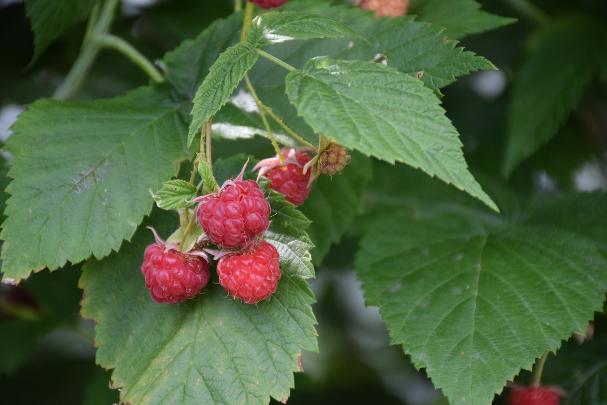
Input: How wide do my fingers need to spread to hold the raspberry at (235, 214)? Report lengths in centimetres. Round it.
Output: 2 cm
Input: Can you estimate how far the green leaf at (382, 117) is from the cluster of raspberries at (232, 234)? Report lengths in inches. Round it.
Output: 2 in
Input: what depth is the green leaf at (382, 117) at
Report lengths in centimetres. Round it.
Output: 19 cm
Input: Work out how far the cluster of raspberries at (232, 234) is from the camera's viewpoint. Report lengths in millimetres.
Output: 190 mm
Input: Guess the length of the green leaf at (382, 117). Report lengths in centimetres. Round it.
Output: 6 cm
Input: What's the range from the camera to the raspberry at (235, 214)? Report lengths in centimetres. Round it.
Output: 19 cm
